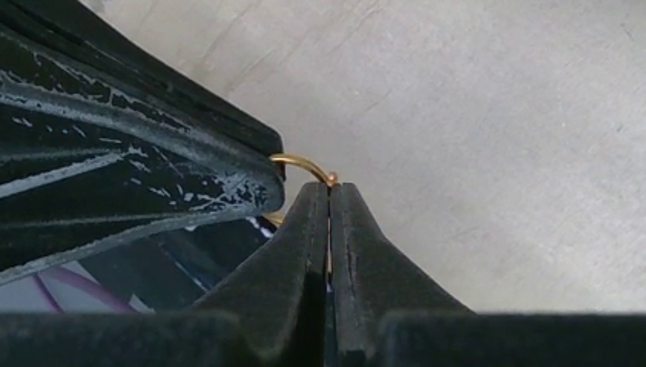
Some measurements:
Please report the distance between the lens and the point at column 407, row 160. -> Somewhere near 31.1 cm.
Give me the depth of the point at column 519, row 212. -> It's about 29.0 cm away.
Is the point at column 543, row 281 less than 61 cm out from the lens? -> yes
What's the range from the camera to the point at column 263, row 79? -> About 33.9 cm.
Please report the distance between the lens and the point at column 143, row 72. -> Its depth is about 13.4 cm.
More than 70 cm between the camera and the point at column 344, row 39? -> no
